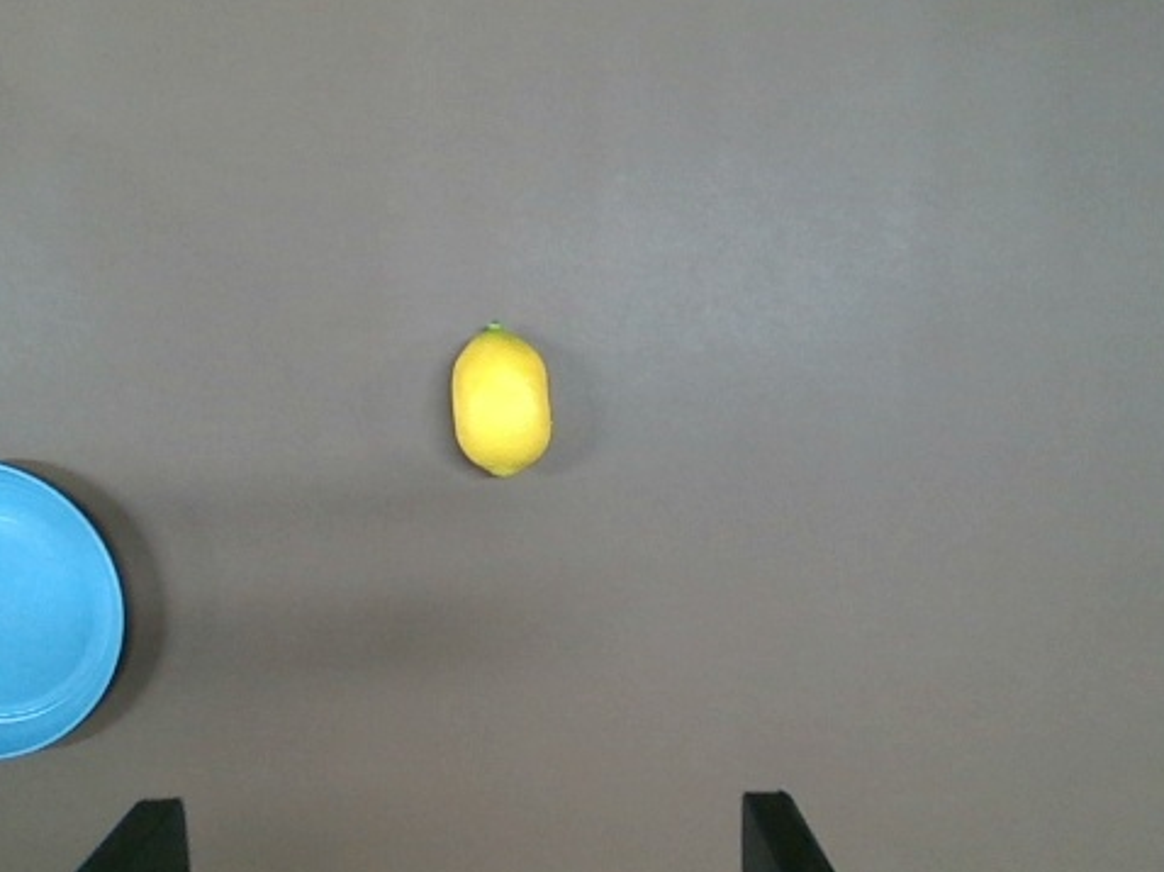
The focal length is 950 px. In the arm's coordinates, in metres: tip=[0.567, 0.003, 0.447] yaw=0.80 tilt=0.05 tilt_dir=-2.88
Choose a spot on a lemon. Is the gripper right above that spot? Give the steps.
Lemon: at (500, 373)
Spot straight below the gripper: (536, 492)
Gap right in the image ≈ -0.017 m
Gap up in the image ≈ 0.077 m
Image right, in the arm's axes = (cos(yaw), sin(yaw)) = (cos(0.80), sin(0.80)) = (0.697, 0.717)
Image up, in the arm's axes = (-sin(yaw), cos(yaw)) = (-0.717, 0.697)
Move = gap right × image right + gap up × image up = -0.017 × (0.697, 0.717) + 0.077 × (-0.717, 0.697) = (-0.067, 0.041) m
Goal = tip + move = (0.567, 0.003) + (-0.067, 0.041) = (0.500, 0.044) m
Length of the move = √((-0.067)² + 0.041²) = 0.079 m
Lined up (within 0.02 m)? 0.079 ≥ 0.02, so no
